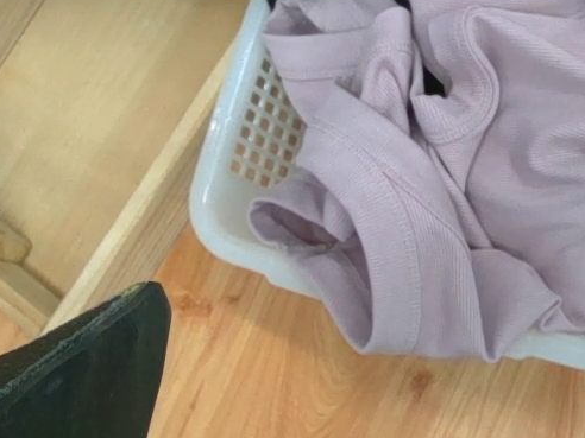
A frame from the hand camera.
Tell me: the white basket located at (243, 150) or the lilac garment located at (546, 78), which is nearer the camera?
I'd say the lilac garment.
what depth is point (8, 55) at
64.9 centimetres, roughly.
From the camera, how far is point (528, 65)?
Roughly 33.4 centimetres.
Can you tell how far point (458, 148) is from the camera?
It's 35.3 centimetres away.
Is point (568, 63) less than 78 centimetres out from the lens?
Yes.
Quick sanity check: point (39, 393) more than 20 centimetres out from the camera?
No.
